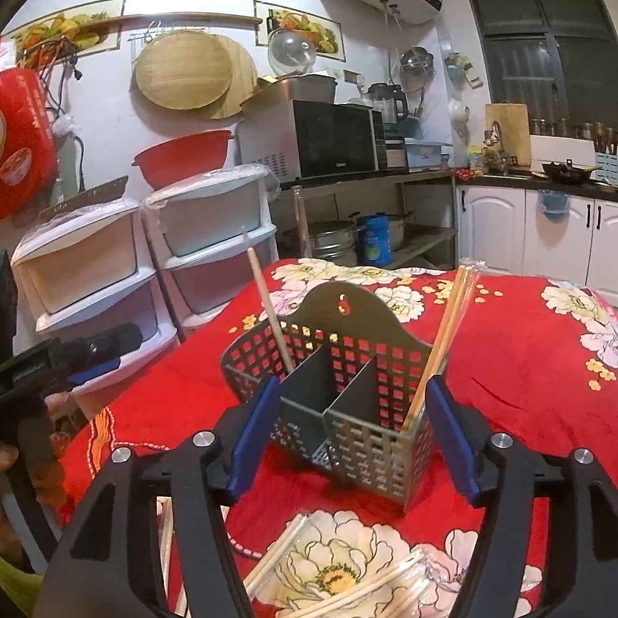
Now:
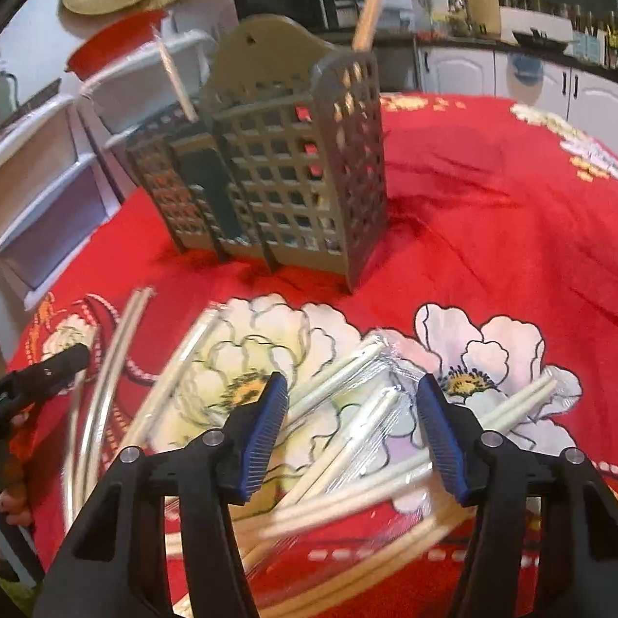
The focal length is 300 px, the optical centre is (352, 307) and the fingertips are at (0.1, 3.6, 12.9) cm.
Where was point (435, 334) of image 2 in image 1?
[456, 549]
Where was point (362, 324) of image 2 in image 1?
[411, 540]
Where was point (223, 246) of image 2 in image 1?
[307, 460]
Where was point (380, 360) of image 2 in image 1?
[421, 563]
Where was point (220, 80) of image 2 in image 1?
[310, 319]
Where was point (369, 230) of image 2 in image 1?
[421, 473]
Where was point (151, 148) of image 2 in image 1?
[258, 386]
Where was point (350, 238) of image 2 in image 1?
[410, 489]
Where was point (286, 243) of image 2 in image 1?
[363, 480]
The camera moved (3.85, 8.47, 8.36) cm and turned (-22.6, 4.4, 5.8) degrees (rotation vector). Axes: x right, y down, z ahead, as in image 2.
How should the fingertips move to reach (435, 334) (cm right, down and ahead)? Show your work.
In image 1: (456, 549)
Lens distortion: too large to triangulate
Depth by eye ≈ 13.7 cm
Right of the camera = (x - centre x) * depth / focal length = (435 - 352) * 13.7 / 300 = 3.8 cm
Down from the camera = (y - centre y) * depth / focal length = (334 - 307) * 13.7 / 300 = 1.2 cm
Offset = (right, down, depth) - fingertips = (3.8, 1.2, 13.7) - (0.1, 3.6, 12.9) = (3.7, -2.4, 0.8) cm
Would closing now pinch that exact spot? no
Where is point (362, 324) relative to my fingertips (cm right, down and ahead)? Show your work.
In image 1: (411, 540)
Lens distortion: too large to triangulate
Depth by eye ≈ 14.9 cm
Right of the camera = (x - centre x) * depth / focal length = (362 - 352) * 14.9 / 300 = 0.5 cm
Down from the camera = (y - centre y) * depth / focal length = (324 - 307) * 14.9 / 300 = 0.8 cm
Offset = (right, down, depth) - fingertips = (0.5, 0.8, 14.9) - (0.1, 3.6, 12.9) = (0.4, -2.8, 2.0) cm
Would closing now pinch that exact spot? no
